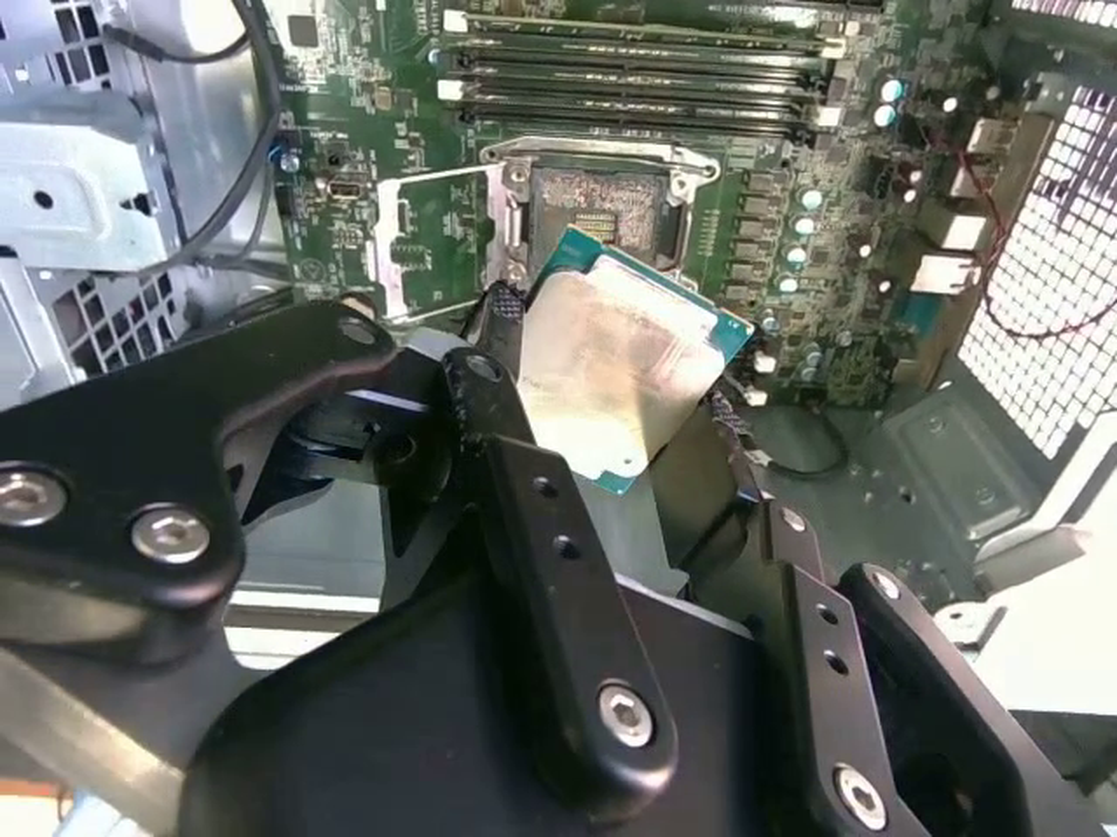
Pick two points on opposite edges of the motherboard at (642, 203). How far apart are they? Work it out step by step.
Physical size: about 29.9 cm
Opposite edges: (278, 203), (976, 203)
Size in the image = 976 - 278 = 698 px
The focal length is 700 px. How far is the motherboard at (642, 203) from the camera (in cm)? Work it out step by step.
Distance = focal length * physical size / size in the image = 700 * 29.9 / 698 = 30.0 cm
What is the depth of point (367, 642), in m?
0.065
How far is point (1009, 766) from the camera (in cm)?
8.3
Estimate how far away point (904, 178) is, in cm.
29.1
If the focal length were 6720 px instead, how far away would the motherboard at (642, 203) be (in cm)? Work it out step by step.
Distance = focal length * physical size / size in the image = 6720 * 29.9 / 698 = 287.9 cm
